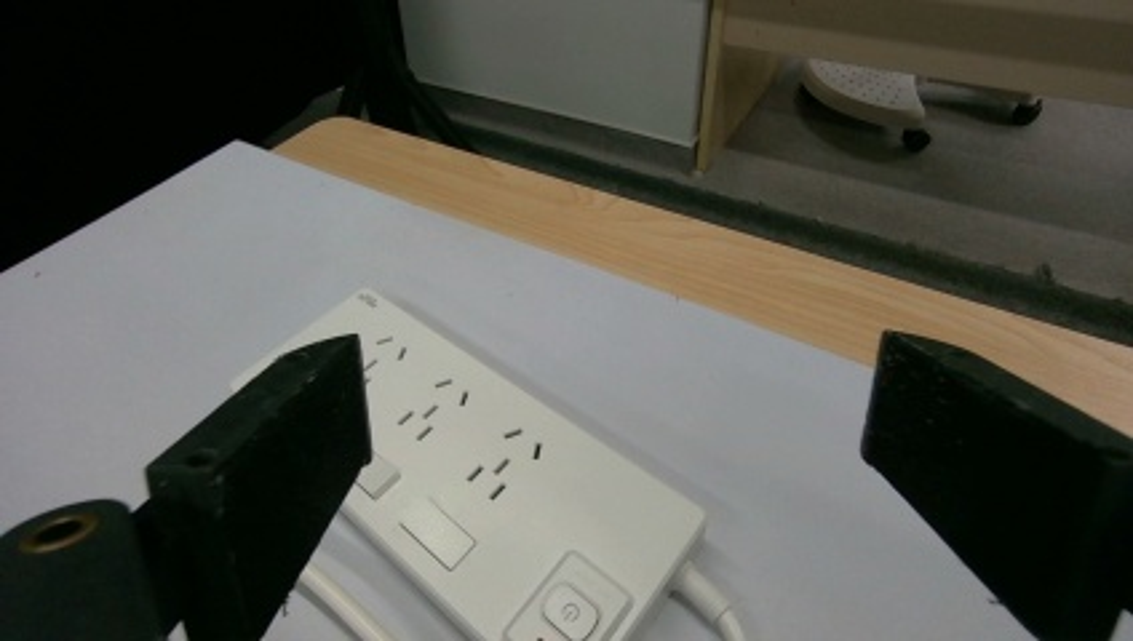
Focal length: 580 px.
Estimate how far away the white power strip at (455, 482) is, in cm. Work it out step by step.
Real size ≈ 8.5 cm
Edges: (401, 564), (518, 389)
Apparent size = sqrt((518 - 401)^2 + (564 - 389)^2) = 211 px
Distance from the camera = focal length * real size / apparent size = 580 * 8.5 / 211 = 23.4 cm
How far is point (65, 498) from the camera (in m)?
0.267
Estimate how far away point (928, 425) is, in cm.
8.4
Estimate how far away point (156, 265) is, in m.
0.381
